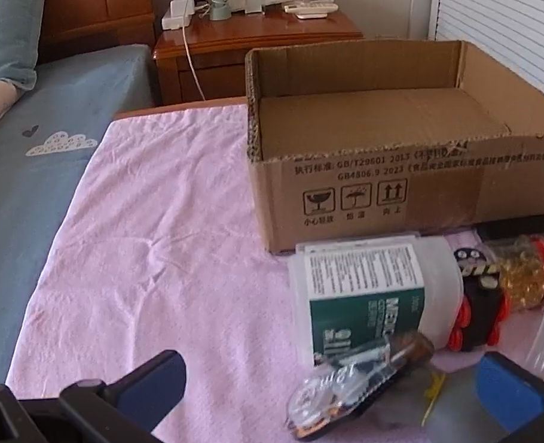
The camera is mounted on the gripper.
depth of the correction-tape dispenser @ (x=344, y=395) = 180 millimetres
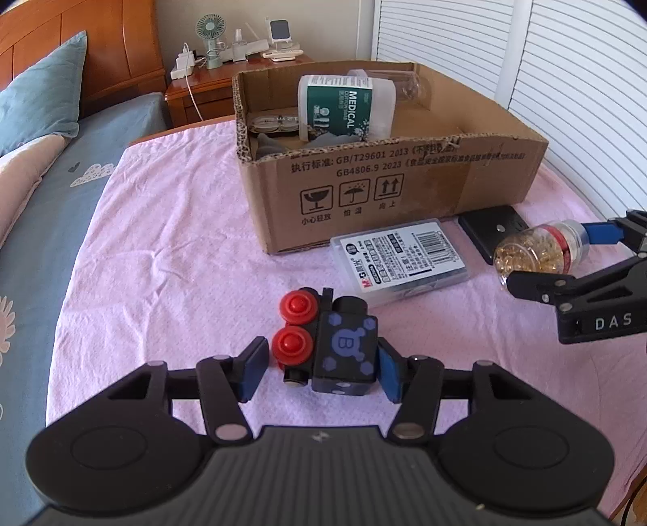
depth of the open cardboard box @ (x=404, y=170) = 177 millimetres
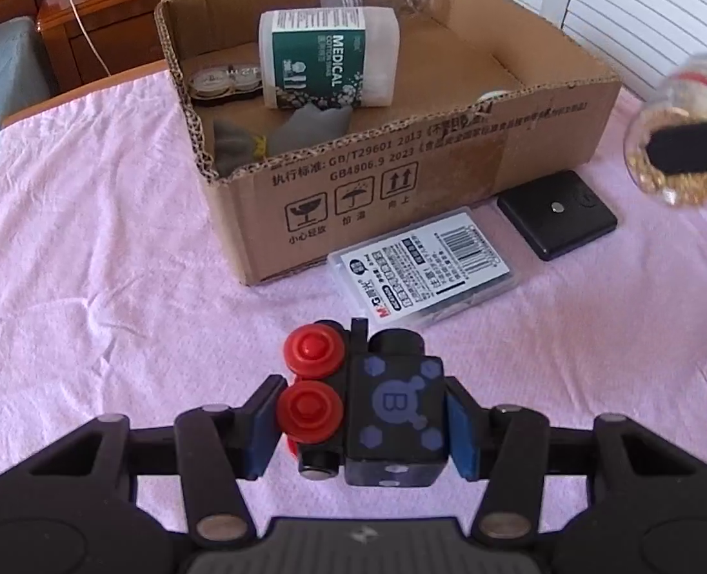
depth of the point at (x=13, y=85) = 548 millimetres
